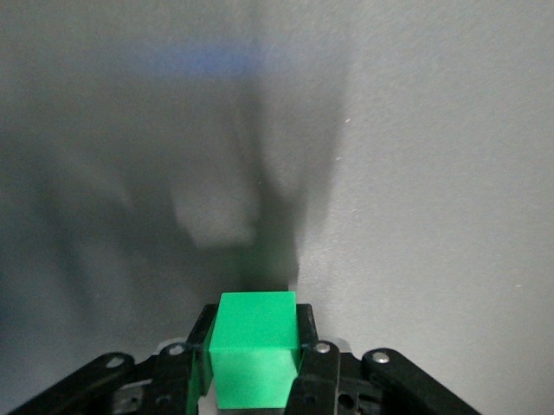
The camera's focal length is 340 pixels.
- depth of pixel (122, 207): 14.1 cm
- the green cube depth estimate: 12.9 cm
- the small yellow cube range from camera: not in this picture
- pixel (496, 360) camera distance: 20.5 cm
